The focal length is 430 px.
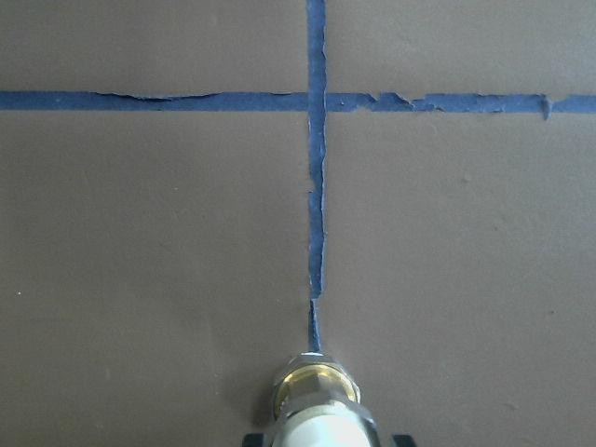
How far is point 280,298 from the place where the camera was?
232 mm

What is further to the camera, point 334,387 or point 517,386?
point 517,386

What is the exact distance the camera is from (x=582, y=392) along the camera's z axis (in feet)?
0.786

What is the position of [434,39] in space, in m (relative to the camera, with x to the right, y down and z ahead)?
(0.073, -0.101, 0.234)

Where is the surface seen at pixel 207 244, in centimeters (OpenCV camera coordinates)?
(-4.8, 1.0, 23.0)

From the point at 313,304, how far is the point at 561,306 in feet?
0.450

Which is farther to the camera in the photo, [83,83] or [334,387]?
[83,83]

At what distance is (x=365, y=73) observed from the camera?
0.232m

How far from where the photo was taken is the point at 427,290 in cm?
23.5

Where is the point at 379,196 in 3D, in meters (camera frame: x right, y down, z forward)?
(0.044, -0.016, 0.234)

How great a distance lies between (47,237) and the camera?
227 millimetres

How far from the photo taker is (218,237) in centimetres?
23.0

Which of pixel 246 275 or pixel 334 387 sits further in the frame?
pixel 246 275

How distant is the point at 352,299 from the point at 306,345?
35 millimetres

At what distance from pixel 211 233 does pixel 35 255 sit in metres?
0.092

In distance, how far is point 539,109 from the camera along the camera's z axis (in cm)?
23.7

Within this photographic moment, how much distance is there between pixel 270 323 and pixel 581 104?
20.8 cm

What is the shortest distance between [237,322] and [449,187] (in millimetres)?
135

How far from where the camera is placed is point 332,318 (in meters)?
0.233

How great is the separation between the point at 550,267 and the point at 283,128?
0.542ft

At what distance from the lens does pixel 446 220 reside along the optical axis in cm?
23.5
